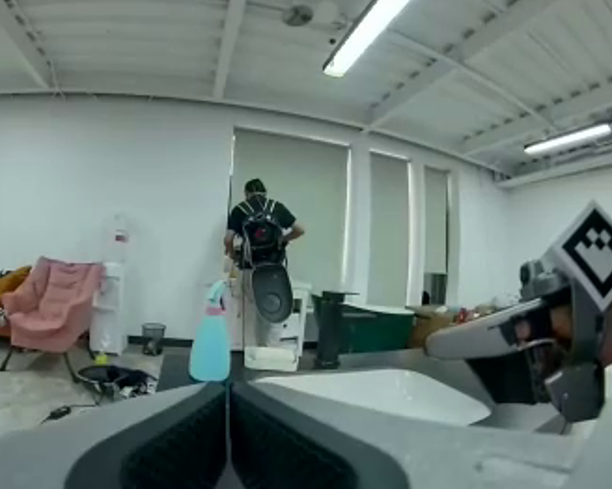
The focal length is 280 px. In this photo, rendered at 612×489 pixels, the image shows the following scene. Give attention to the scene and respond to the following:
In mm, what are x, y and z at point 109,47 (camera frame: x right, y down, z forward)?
(-1744, -1943, 1918)

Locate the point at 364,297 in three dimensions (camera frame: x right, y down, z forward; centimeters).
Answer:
(76.3, 67.4, 367.3)

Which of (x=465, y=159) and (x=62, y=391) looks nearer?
(x=62, y=391)

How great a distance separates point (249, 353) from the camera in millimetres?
627

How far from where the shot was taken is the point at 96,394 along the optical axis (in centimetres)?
138.0

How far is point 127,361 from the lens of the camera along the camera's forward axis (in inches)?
78.98

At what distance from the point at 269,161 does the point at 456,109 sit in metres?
2.421

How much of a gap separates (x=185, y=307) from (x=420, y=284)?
3140mm

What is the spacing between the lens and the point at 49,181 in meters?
2.143

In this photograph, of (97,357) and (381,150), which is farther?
(381,150)

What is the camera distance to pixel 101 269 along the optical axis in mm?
2013

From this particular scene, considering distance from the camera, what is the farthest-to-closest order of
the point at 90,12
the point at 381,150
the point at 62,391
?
the point at 381,150
the point at 90,12
the point at 62,391

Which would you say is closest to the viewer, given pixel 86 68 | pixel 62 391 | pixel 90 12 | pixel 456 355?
pixel 456 355

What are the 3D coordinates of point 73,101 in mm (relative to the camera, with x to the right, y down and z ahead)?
(-2519, -1693, 2271)

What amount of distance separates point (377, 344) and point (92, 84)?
13.777 ft

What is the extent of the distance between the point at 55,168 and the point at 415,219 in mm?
4641

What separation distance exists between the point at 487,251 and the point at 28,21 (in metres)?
6.642

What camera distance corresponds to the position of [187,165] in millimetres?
2818

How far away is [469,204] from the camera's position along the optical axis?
14.804 feet

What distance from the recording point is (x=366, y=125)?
3.541 metres

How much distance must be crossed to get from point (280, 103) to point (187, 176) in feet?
4.488

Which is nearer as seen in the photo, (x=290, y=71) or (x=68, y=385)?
(x=68, y=385)

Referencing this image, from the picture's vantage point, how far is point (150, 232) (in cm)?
259.8
